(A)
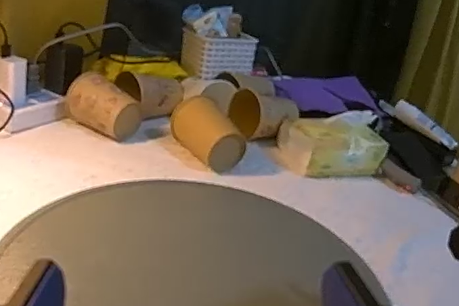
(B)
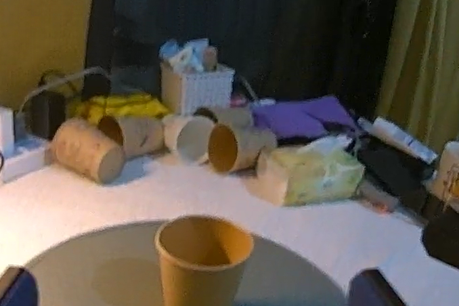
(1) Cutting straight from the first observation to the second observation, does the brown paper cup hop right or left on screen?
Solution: left
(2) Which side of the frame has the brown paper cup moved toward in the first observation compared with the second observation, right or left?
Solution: right
